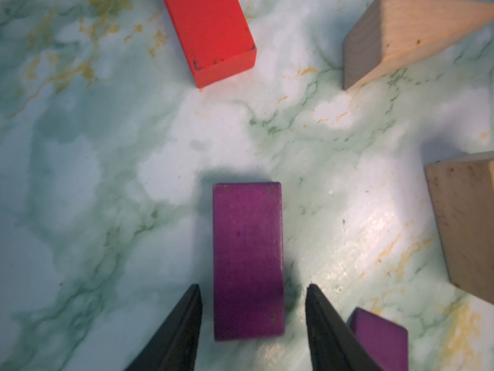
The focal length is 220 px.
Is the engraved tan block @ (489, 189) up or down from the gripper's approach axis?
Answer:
up
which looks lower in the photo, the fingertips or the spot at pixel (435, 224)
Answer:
The fingertips.
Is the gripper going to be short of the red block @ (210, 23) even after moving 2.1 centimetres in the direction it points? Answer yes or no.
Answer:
Yes.
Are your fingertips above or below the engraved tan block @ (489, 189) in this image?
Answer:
Below.
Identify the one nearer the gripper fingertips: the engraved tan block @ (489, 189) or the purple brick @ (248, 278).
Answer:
purple brick
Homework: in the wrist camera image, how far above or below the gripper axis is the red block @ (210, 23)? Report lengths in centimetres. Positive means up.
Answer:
+9.9
